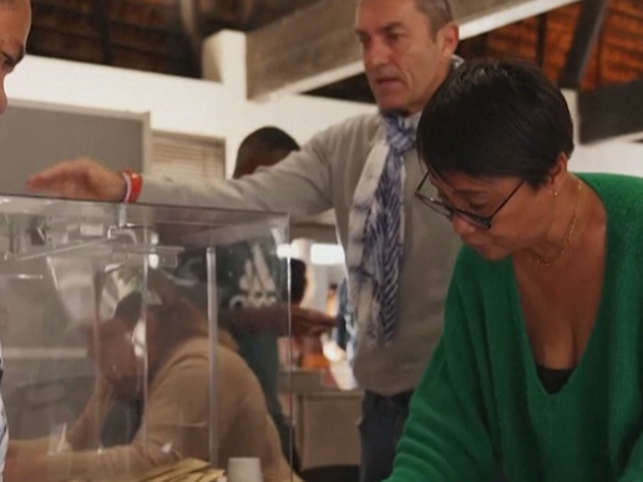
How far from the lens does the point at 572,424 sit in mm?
1695

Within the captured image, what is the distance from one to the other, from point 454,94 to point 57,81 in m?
6.34

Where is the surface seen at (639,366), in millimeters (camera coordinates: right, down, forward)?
(400, 159, 1612)

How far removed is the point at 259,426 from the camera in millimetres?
2031

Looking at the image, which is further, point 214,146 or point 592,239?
point 214,146

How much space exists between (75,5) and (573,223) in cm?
720

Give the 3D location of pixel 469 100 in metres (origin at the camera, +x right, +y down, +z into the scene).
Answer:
(0.18, -0.18, 1.60)

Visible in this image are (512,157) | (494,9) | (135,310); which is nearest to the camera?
(512,157)

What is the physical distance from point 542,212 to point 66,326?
739 millimetres

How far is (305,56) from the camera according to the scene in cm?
802

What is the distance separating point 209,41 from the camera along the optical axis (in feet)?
28.6

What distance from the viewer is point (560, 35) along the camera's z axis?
34.4 ft

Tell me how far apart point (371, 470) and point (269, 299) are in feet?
2.37

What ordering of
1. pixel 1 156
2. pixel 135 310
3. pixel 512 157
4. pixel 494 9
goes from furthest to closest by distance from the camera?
pixel 494 9
pixel 1 156
pixel 135 310
pixel 512 157

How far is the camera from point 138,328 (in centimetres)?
195

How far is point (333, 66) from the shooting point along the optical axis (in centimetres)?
777

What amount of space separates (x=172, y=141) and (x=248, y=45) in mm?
932

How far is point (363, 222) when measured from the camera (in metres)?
2.67

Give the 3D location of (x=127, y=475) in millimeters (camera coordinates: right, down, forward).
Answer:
(-287, 347, 1871)

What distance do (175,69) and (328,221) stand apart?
2140 millimetres

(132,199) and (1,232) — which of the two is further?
(132,199)

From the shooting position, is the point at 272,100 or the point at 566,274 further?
the point at 272,100

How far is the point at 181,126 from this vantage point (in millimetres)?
8175
